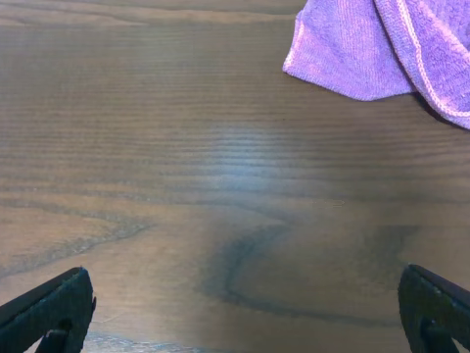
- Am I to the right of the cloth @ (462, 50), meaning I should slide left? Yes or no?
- no
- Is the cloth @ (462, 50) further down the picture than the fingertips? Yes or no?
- no
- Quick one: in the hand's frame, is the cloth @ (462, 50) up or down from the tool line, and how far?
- 60 millimeters up
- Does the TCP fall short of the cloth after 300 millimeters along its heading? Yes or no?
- no
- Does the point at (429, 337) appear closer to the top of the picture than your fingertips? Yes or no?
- no
